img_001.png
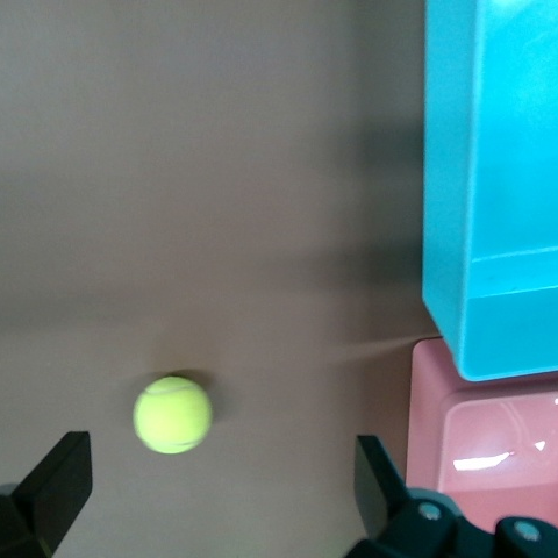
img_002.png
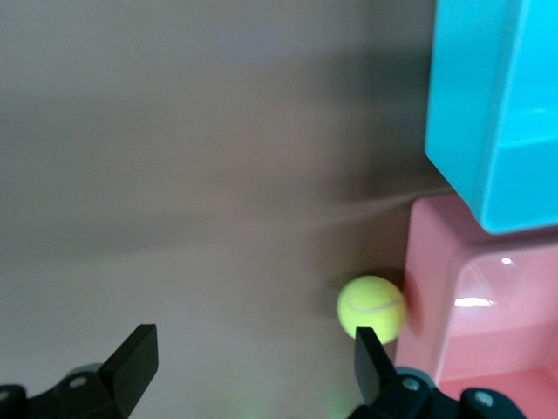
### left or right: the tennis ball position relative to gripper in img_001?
left

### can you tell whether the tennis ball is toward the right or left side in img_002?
right

